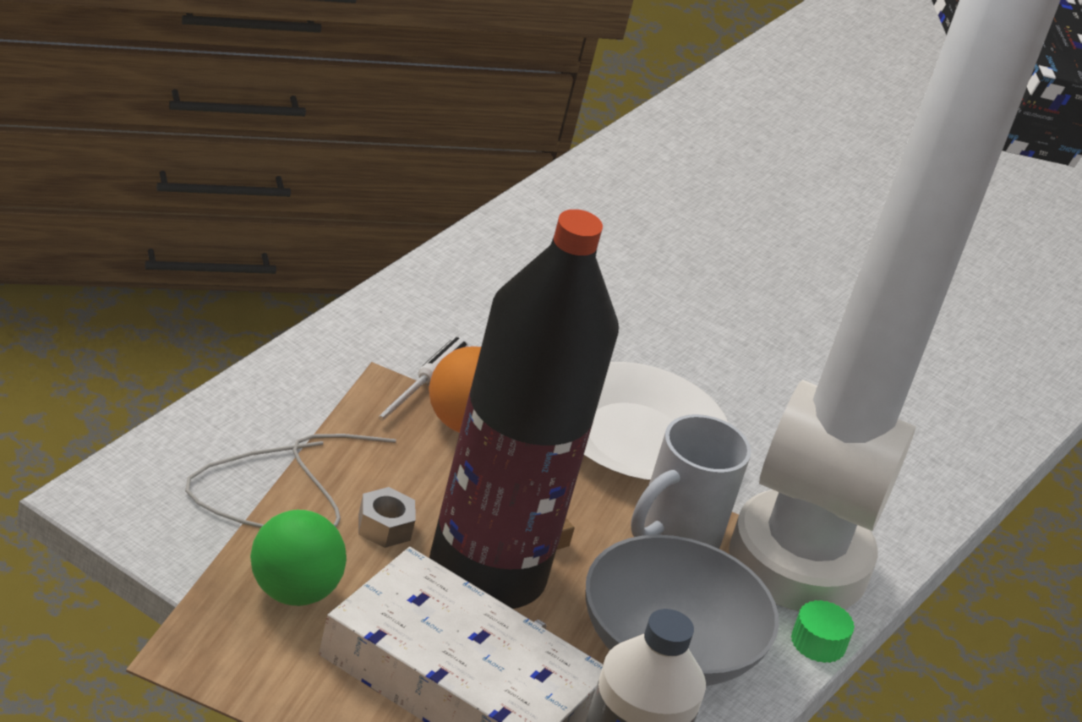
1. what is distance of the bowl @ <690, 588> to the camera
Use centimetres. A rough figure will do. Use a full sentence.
The bowl @ <690, 588> lies at roughly 198 cm from the camera.
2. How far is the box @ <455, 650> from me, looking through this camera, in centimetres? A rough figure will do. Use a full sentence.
Measured from the camera, the box @ <455, 650> is 184 cm away.
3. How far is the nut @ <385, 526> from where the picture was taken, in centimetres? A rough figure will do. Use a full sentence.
The depth of the nut @ <385, 526> is 196 cm.
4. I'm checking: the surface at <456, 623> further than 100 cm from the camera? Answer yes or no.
Yes.
